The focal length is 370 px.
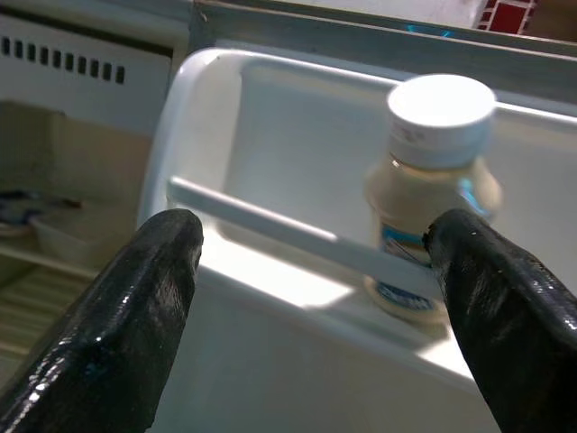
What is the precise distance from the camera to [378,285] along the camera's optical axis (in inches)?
6.81

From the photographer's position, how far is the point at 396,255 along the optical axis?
0.151m

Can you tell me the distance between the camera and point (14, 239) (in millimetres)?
511

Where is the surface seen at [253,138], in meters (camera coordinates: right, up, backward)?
(-0.024, 0.050, -0.243)

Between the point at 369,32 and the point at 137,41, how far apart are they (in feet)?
0.933

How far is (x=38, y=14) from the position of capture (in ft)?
1.307

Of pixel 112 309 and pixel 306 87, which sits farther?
pixel 306 87

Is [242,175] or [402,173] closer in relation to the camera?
[402,173]

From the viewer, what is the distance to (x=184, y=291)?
0.279 ft

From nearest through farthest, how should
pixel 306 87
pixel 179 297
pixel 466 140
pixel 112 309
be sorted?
pixel 112 309, pixel 179 297, pixel 466 140, pixel 306 87

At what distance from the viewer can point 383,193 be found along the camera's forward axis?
138mm

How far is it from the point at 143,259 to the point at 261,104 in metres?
0.189

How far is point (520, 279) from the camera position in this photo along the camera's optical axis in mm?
67

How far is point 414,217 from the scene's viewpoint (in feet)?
0.439

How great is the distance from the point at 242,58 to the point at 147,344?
0.201m

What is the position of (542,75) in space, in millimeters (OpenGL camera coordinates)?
(142, 78, -203)

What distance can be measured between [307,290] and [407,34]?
0.168 meters

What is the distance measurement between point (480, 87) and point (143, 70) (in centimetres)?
37.4

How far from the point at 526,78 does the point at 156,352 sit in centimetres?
23.5

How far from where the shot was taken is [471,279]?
8.0 cm

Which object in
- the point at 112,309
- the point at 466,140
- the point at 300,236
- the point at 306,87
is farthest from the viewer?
the point at 306,87

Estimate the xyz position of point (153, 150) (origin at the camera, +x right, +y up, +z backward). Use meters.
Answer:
(-0.075, 0.035, -0.200)

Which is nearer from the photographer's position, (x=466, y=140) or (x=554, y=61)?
(x=466, y=140)
